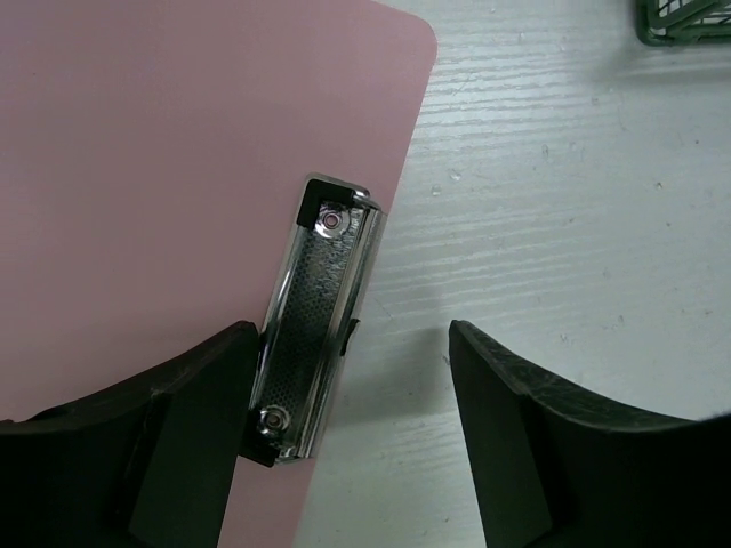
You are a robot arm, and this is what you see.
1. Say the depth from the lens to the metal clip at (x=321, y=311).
15.3 centimetres.
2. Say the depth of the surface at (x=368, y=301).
15.6 centimetres.
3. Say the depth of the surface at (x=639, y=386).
17.0 centimetres.
